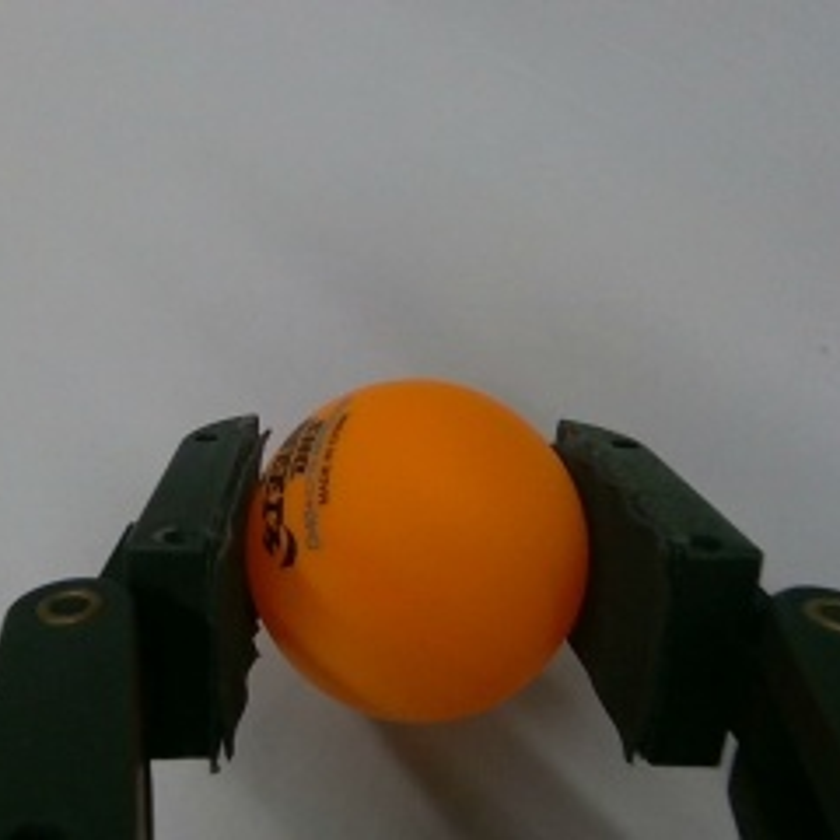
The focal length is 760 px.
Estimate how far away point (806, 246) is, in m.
0.150
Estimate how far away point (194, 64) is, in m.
0.185
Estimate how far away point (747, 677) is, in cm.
6.9
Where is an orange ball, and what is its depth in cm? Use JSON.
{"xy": [418, 547], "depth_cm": 6.1}
